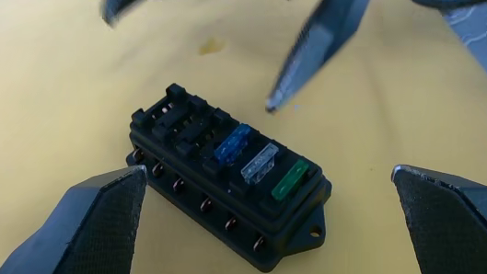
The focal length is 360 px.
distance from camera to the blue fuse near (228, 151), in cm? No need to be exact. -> 16 centimeters
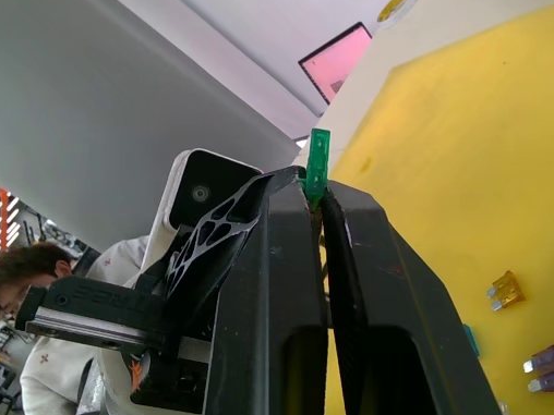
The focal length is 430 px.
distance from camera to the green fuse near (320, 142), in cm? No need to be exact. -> 10 centimeters
